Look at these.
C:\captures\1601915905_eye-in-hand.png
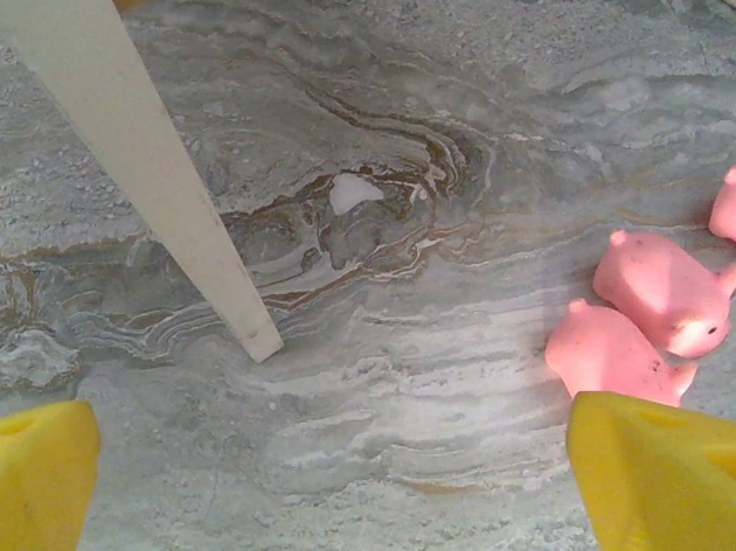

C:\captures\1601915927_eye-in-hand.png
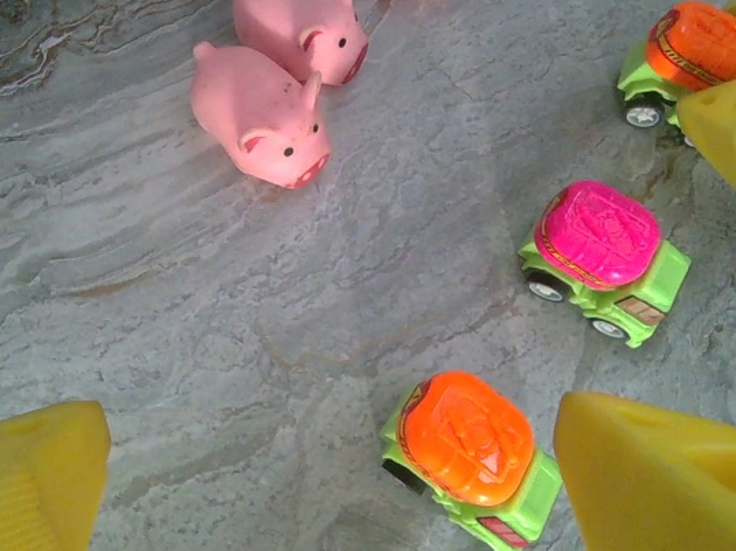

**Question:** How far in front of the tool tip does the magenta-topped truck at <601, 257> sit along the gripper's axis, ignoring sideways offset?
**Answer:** 5.9 cm

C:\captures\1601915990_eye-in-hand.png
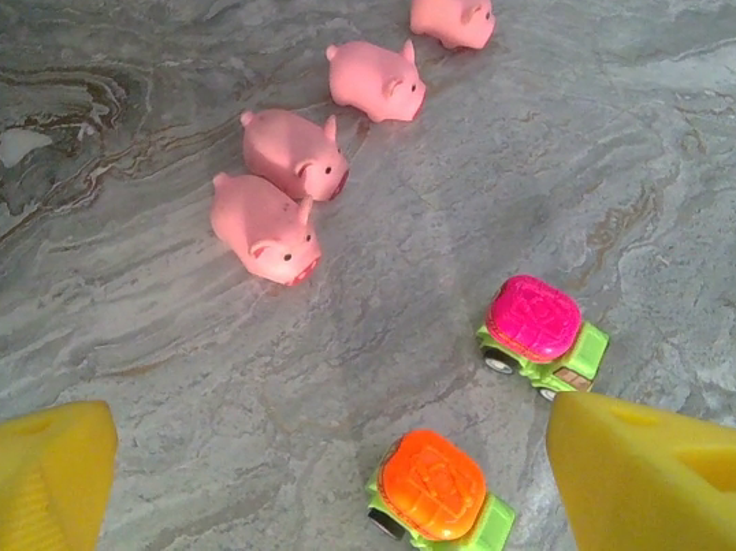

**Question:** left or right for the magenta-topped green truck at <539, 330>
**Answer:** right

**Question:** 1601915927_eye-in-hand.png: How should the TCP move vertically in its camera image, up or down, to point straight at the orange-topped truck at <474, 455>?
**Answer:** down

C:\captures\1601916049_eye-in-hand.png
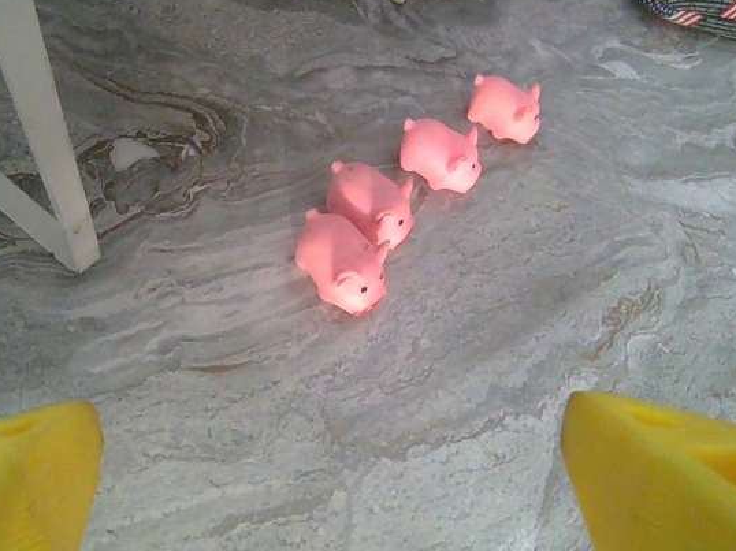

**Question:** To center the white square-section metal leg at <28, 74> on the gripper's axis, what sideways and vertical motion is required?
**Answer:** 7.5 cm left, 4.8 cm up

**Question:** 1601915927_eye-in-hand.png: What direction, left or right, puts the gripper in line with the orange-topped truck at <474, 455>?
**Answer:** right

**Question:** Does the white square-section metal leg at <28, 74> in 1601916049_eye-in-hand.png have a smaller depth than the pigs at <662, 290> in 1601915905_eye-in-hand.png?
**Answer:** yes

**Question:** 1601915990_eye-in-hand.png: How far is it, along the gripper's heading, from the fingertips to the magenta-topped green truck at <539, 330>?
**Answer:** 8.3 cm

